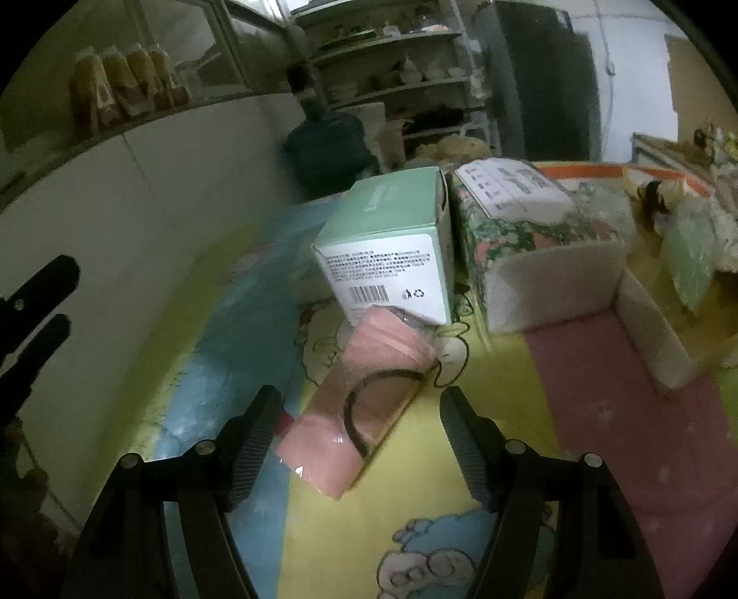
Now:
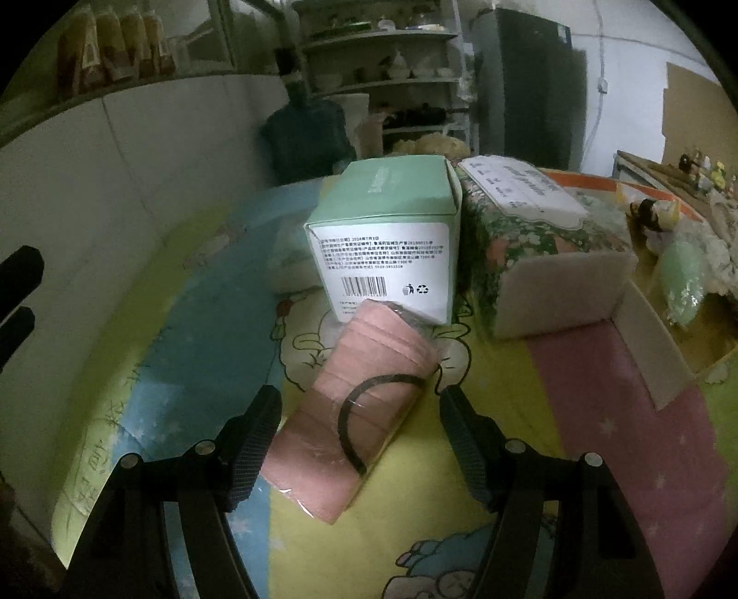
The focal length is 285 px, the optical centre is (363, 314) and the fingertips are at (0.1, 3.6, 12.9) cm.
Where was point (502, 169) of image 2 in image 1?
[495, 171]
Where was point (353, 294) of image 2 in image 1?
[360, 301]
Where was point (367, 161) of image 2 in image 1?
[369, 180]
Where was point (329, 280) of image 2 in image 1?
[338, 290]
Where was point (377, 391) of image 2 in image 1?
[378, 384]
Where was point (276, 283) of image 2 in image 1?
[298, 294]
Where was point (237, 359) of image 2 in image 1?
[265, 363]
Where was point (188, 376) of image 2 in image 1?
[223, 380]
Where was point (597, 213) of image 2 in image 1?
[595, 203]
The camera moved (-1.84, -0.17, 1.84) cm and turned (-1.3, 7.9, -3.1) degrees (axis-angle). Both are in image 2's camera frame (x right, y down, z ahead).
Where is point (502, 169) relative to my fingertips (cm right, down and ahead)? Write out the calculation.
Same point in image 1: (495, 171)
Lens distortion: large, but it has little effect on this depth
Without the rotation = (495, 171) rotated by (1.3, -7.9, 3.1) degrees = (458, 177)
Parallax in x = 458 − 502 = -44 px
Pixels from centre = 458 − 363 = 95 px
Depth = (focal length × move right − pixels from centre × move ahead) ÷ parallax = (285 × (-1.84) − 95 × 1.84) ÷ (-44) = (-524.4 − 174.8) ÷ (-44) = -699.2 ÷ (-44) = 15.9 cm
Right of the camera ≈ 9.5 cm
Down from the camera ≈ -9.9 cm
From the fingertips = (right, down, depth) − fingertips = (9.5, -9.9, 15.9) − (0.1, 3.6, 12.9) = (9.4, -13.5, 3.0) cm
Between the fingers? no
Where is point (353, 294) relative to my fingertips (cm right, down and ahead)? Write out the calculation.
Same point in image 1: (360, 301)
Lens distortion: small
Without the rotation = (360, 301) rotated by (1.3, -7.9, 3.1) degrees = (321, 293)
Parallax in x = 321 − 353 = -32 px
Pixels from centre = 321 − 363 = -42 px
Depth = (focal length × move right − pixels from centre × move ahead) ÷ parallax = (285 × (-1.84) − (-42) × 1.84) ÷ (-32) = (-524.4 − (-77.28)) ÷ (-32) = -447.12 ÷ (-32) = 14.0 cm
Right of the camera = (x − centre x) × depth ÷ focal length = (353 − 363) × 14.0 ÷ 285 = -0.5 cm
Down from the camera = (y − centre y) × depth ÷ focal length = (294 − 314) × 14.0 ÷ 285 = -1.0 cm
From the fingertips = (right, down, depth) − fingertips = (-0.5, -1.0, 14.0) − (0.1, 3.6, 12.9) = (-0.6, -4.6, 1.1) cm
Between the fingers? no
